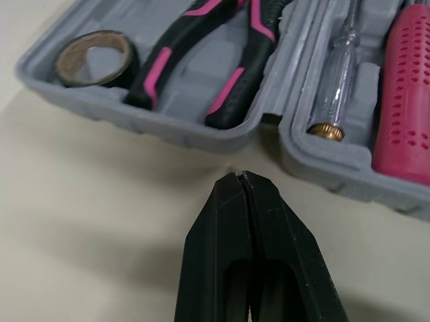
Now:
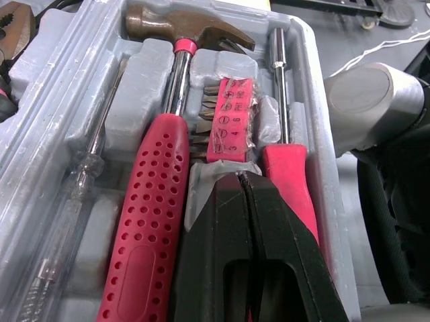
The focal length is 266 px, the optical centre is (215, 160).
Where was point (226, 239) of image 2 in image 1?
on the gripper
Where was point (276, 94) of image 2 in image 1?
out of view
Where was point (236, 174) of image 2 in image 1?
on the gripper
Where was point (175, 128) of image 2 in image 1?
moved
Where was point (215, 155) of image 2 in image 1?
out of view
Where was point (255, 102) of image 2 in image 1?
out of view
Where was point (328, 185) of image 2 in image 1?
out of view
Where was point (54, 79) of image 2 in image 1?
out of view
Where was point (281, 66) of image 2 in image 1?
out of view
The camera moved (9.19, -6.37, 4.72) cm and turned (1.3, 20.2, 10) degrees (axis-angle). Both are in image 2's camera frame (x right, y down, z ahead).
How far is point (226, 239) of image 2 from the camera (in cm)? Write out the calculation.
In image 1: it moves with the camera, so can't triangulate
Depth by eye ≈ 6.0 cm
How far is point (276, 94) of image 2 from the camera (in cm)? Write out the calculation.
In image 1: out of view, so can't triangulate
Depth by eye ≈ 14.0 cm
